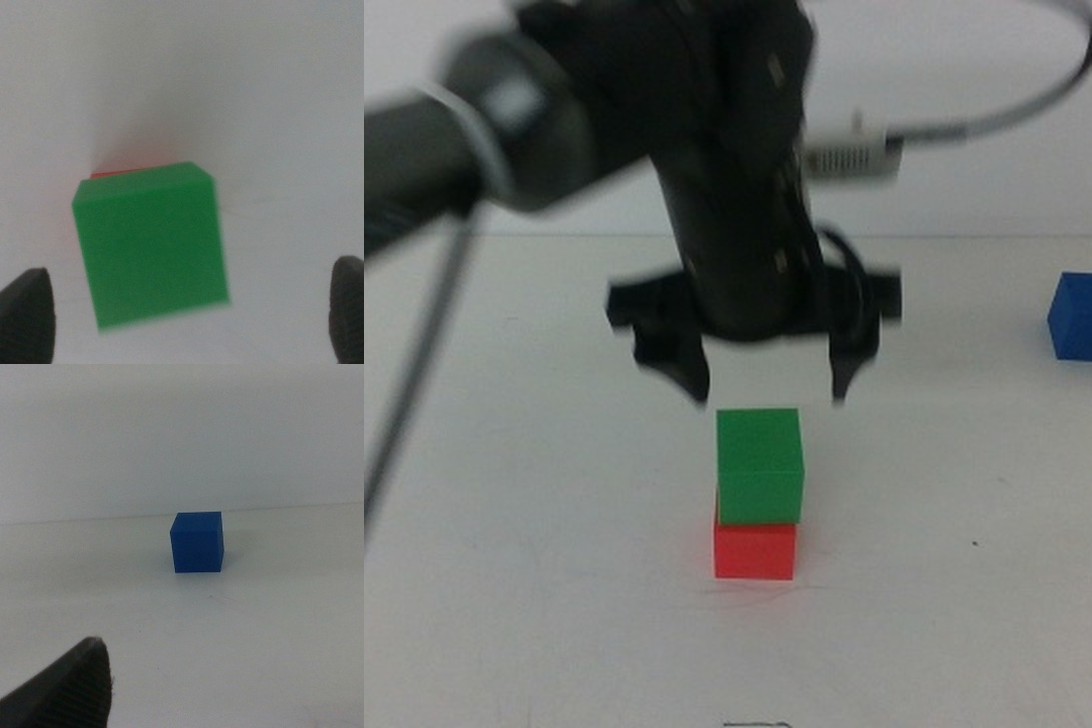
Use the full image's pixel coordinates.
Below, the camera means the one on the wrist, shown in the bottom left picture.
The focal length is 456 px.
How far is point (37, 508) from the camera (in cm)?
66.2
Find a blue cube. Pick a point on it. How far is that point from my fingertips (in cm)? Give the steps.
Where the fingertips would meet: pixel (245, 671), depth ~ 11.9 cm
Blue cube: pixel (197, 541), depth ~ 47.5 cm
Ahead = object depth - fingertip depth = 47.5 - 11.9 = 35.6 cm
Right of the fingertips ~ -2.8 cm
Down from the fingertips ~ -3.9 cm
Straight-line distance = sqrt(ahead**2 + right**2 + down**2) = sqrt(35.6**2 + (-2.8)**2 + (-3.9)**2) = 35.9 cm
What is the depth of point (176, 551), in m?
0.48
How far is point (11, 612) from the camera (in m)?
0.45
